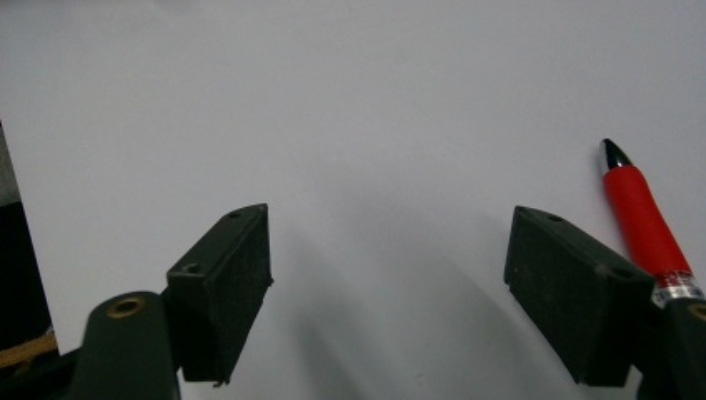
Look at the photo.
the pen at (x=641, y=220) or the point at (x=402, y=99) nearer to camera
the pen at (x=641, y=220)

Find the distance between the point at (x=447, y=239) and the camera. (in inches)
about 4.8 in

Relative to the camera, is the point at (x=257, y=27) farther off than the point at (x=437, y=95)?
yes

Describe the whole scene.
A plain, pale white surface fills most of the view, with two dark gripper fingers reaching in from the bottom. A red pen with a dark tip lies on the right, partly hidden by the gripper. Soft shadows fall on the surface between the fingers, and a dark area shows at the left edge.

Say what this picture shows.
It shows a gripper's two dark fingers over a pale surface with a red pen lying on the right.

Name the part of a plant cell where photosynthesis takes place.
Photosynthesis takes place in the chloroplasts.

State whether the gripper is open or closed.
Open

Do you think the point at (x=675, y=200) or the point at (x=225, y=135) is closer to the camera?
the point at (x=675, y=200)

